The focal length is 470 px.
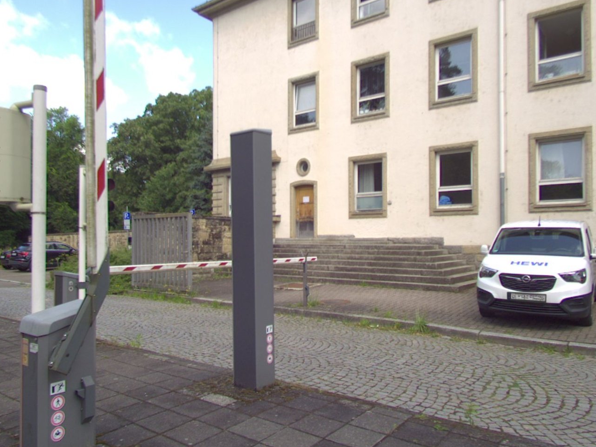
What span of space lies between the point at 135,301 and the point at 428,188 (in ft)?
32.7

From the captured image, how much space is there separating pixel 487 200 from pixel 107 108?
46.1 ft

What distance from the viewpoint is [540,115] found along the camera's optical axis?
1403cm

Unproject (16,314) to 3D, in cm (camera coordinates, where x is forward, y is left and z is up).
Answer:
(877, 553, -174)

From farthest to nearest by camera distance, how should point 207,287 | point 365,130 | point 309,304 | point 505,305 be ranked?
point 365,130
point 207,287
point 309,304
point 505,305

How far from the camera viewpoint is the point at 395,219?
16521 mm

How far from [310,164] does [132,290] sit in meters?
8.48

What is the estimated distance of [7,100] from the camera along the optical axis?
273cm

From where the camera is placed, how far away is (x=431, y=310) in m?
9.61

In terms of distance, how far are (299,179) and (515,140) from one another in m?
7.91

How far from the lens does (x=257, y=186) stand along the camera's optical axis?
3851 millimetres

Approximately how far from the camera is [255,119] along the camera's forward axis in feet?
12.7

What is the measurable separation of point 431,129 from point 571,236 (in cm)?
709

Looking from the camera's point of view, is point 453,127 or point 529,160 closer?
point 529,160

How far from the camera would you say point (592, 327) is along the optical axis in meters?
7.98

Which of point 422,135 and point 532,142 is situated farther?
point 422,135

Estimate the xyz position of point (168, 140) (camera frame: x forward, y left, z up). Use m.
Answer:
(53.30, 15.06, 9.34)

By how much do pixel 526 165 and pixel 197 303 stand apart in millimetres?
10256

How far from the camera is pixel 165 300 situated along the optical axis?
12543 millimetres

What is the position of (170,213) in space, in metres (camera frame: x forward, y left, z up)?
(12.94, 3.61, 0.27)

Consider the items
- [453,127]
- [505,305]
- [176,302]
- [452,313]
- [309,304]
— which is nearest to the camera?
[505,305]

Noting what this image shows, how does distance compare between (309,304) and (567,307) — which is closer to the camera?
(567,307)

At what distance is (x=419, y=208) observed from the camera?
16.0m
